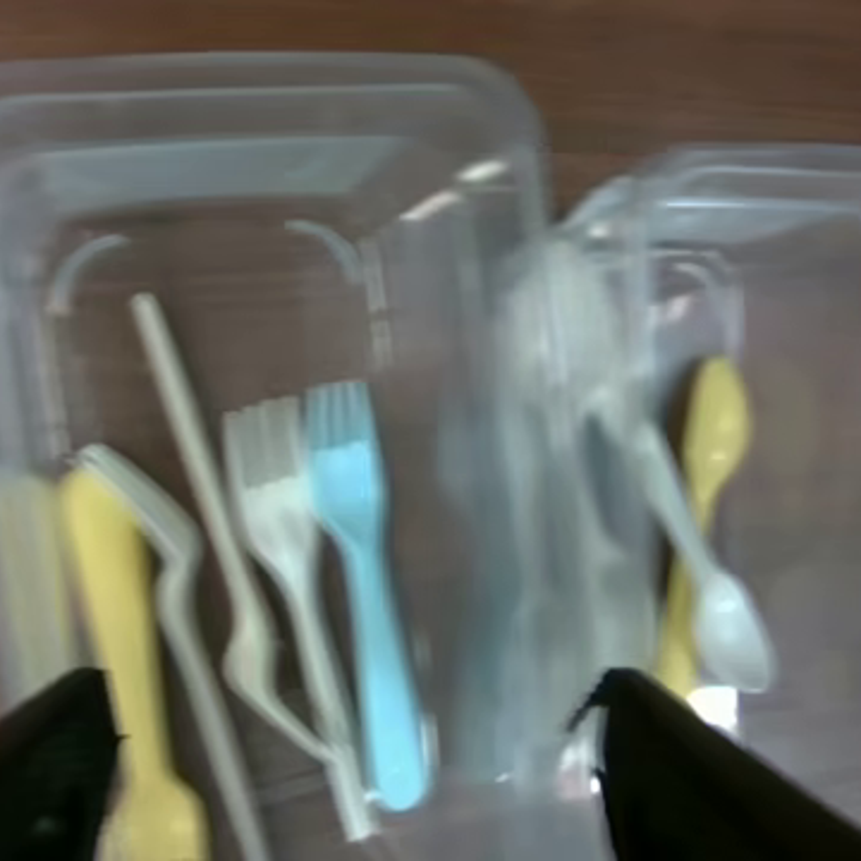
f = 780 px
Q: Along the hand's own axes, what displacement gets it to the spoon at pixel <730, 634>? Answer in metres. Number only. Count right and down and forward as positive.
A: +0.148, +0.137, +0.172
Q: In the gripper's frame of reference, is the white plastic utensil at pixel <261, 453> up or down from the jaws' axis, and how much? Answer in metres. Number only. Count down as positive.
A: +0.051
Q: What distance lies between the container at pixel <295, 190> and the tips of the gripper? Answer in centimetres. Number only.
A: 20.3
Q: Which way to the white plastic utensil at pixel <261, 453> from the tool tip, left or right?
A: left
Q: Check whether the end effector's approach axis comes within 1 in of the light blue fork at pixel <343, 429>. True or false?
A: False.
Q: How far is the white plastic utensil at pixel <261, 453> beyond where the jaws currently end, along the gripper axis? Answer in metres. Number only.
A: 0.164
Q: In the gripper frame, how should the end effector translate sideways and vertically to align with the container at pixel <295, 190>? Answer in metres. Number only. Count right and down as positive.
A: -0.022, -0.030
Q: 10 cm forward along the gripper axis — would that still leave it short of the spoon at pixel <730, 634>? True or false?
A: True.
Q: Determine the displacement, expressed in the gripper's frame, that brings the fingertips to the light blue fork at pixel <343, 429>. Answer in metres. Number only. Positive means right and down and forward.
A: -0.006, +0.047, +0.174
